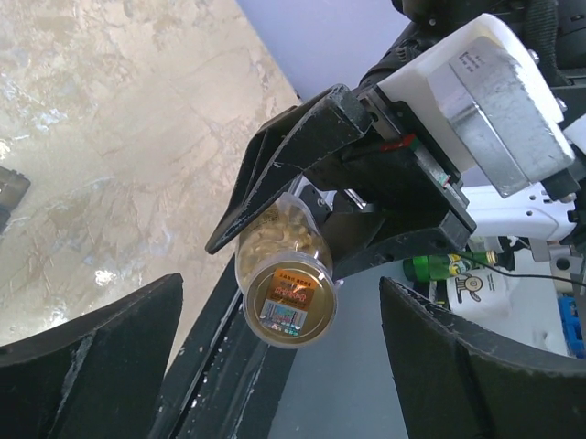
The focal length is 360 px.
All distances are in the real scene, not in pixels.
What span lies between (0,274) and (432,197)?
29.9 centimetres

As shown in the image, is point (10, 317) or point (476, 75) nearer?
point (476, 75)

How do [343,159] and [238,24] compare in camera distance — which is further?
[238,24]

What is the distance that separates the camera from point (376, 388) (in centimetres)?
61.2

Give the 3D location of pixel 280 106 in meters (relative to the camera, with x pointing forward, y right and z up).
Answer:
(0.590, -0.030, 0.192)

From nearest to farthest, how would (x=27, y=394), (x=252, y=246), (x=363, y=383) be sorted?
(x=27, y=394) < (x=252, y=246) < (x=363, y=383)

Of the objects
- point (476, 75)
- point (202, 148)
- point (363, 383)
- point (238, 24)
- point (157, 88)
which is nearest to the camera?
point (476, 75)

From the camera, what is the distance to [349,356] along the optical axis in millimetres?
569

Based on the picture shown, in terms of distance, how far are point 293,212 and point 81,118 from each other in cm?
25.0

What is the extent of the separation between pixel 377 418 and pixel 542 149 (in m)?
0.60

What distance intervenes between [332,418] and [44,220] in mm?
435

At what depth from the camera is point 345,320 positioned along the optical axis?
23.03 inches

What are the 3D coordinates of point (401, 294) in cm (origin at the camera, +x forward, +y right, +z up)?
(11.4, 3.3, -2.3)

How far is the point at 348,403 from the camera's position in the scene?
53.9 cm

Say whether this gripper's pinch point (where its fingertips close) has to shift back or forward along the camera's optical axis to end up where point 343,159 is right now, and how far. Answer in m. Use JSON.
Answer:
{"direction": "forward", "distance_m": 0.048}

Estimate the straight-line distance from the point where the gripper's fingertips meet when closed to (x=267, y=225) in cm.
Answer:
4.6

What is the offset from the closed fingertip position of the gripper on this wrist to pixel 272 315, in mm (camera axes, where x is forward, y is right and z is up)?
(4, -3, -16)

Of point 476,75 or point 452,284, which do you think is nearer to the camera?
point 476,75

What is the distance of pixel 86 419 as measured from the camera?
78 mm

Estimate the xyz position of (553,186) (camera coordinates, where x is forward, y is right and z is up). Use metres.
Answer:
(0.119, 0.086, 0.012)

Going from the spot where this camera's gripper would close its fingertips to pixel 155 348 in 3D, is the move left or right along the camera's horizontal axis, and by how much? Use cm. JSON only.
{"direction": "left", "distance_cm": 3.8}

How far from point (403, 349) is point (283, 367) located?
0.38m

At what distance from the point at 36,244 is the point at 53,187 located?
2.01 inches

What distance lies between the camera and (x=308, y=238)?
0.19 meters

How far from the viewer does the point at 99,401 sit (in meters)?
0.08

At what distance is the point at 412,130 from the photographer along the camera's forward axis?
161 mm

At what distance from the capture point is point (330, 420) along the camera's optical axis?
1.635 feet
